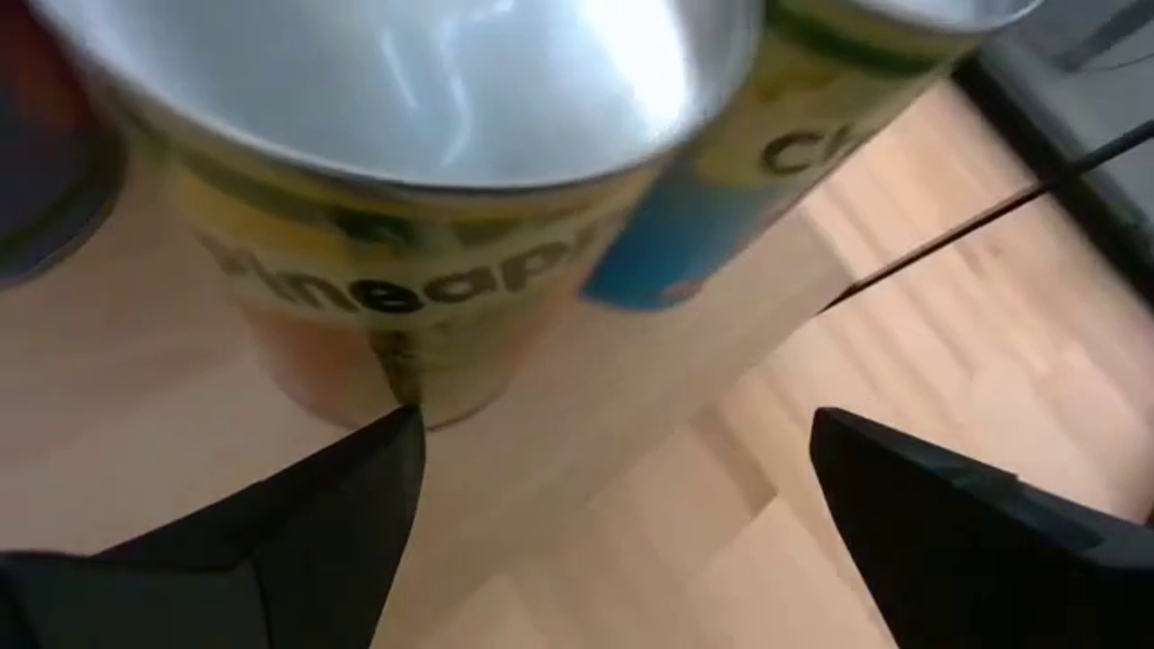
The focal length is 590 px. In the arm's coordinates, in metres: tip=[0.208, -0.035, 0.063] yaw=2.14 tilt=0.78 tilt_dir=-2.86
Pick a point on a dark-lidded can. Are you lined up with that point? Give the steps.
Dark-lidded can: at (74, 197)
Going straight down, the gripper lands at: (577, 458)
Error right in the image ≈ -0.114 m
Error up in the image ≈ 0.049 m
Image right, in the arm's axes = (cos(yaw), sin(yaw)) = (cos(2.14), sin(2.14)) = (-0.539, 0.842)
Image up, in the arm's axes = (-sin(yaw), cos(yaw)) = (-0.842, -0.539)
Move = error right · image right + error up · image up = -0.114 · (-0.539, 0.842) + 0.049 · (-0.842, -0.539) = (0.020, -0.122) m
Goal = tip + move = (0.208, -0.035) + (0.020, -0.122) = (0.228, -0.157) m
Distance to move = √(0.020² + (-0.122)²) = 0.124 m
Lined up (within 0.02 m)? 0.124 ≥ 0.02, so no
